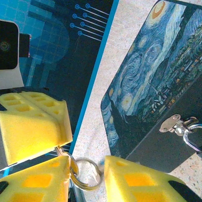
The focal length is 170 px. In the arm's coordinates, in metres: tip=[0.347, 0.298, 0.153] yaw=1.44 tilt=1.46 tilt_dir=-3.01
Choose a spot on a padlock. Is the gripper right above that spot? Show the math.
Padlock: at (192, 142)
Where the gripper would land: (182, 182)
Gap right in the picture: about -0.002 m
Gap up in the picture: about 0.042 m
Picture right, in the arm's axes = (cos(yaw), sin(yaw)) = (cos(1.44), sin(1.44)) = (0.130, 0.991)
Picture up, in the arm's axes = (-sin(yaw), cos(yaw)) = (-0.991, 0.130)
Move = gap right * picture right + gap up * picture up = -0.002 * (0.130, 0.991) + 0.042 * (-0.991, 0.130) = (-0.042, 0.003) m
Goal = tip + move = (0.347, 0.298) + (-0.042, 0.003) = (0.305, 0.301) m
Length of the move = sqrt((-0.042)^2 + 0.003^2) = 0.042 m
Lined up (within 0.02 m)? 0.042 >= 0.02, so no
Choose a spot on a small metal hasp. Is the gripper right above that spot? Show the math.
Small metal hasp: at (174, 124)
Where the gripper would land: (182, 182)
Gap right in the picture: about 0.008 m (as if seen from straight overhead; perspective puts the point's pixel left of the landing spot)
Gap up in the picture: about 0.049 m
Picture right, in the arm's axes = (cos(yaw), sin(yaw)) = (cos(1.44), sin(1.44)) = (0.130, 0.991)
Picture up, in the arm's axes = (-sin(yaw), cos(yaw)) = (-0.991, 0.130)
Move = gap right * picture right + gap up * picture up = 0.008 * (0.130, 0.991) + 0.049 * (-0.991, 0.130) = (-0.048, 0.014) m
Goal = tip + move = (0.347, 0.298) + (-0.048, 0.014) = (0.299, 0.312) m
Length of the move = sqrt((-0.048)^2 + 0.014^2) = 0.050 m
Lined up (within 0.02 m)? 0.050 >= 0.02, so no
